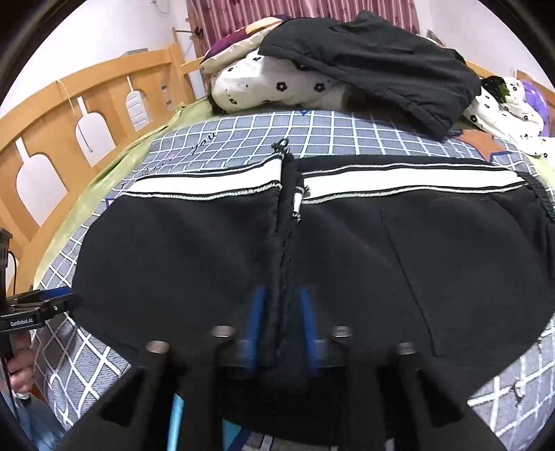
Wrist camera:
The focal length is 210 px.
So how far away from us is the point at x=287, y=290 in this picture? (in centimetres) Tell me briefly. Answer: The point at x=287, y=290 sits 14.9 cm from the camera.
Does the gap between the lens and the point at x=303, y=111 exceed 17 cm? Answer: yes
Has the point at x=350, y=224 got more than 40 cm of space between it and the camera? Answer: no
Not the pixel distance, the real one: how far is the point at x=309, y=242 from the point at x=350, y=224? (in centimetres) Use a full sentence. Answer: The segment joining the point at x=309, y=242 and the point at x=350, y=224 has a length of 4.1 cm.
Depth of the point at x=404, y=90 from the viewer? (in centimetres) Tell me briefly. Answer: The point at x=404, y=90 sits 28.4 cm from the camera.
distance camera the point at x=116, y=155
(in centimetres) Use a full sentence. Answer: Measured from the camera, the point at x=116, y=155 is 51.6 cm away.
